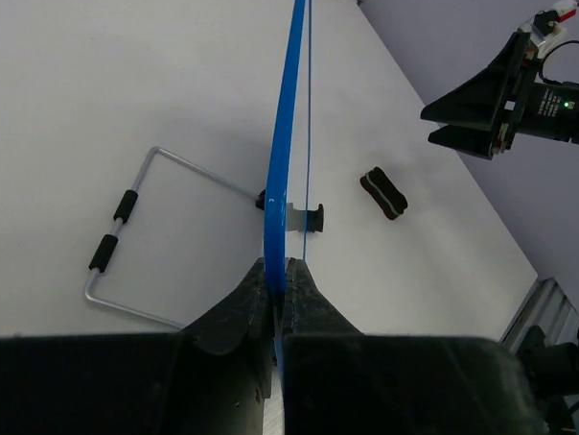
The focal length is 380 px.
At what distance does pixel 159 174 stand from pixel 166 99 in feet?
0.311

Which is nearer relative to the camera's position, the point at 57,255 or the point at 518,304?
the point at 57,255

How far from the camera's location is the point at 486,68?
39.8cm

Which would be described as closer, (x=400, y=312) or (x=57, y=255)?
(x=57, y=255)

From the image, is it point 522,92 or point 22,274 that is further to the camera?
point 522,92

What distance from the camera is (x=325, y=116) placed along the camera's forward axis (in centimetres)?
53.9

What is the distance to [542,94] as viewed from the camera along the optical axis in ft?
1.303

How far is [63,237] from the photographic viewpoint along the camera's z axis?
0.261 metres

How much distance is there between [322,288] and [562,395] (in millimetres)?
368

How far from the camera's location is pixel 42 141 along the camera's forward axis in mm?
286

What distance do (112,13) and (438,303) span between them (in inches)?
19.74

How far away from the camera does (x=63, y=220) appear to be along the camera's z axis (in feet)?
0.874

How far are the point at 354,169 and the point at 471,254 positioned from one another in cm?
24.6

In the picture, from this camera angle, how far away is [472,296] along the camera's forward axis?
0.526 meters

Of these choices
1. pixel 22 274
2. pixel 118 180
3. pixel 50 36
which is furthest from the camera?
pixel 50 36

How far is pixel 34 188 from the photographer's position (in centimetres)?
26.6

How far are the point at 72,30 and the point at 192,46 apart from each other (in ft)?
0.425

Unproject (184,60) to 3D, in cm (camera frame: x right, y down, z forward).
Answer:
(-11.8, -17.6, 42.5)

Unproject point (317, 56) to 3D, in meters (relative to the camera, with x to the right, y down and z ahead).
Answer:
(0.047, -0.266, 0.621)

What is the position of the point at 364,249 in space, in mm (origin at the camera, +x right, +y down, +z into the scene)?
(89, 37, 441)

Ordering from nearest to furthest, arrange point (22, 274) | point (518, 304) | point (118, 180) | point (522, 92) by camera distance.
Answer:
point (22, 274) → point (118, 180) → point (522, 92) → point (518, 304)

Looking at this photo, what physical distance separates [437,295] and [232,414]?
0.469 m

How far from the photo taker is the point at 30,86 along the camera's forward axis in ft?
0.993
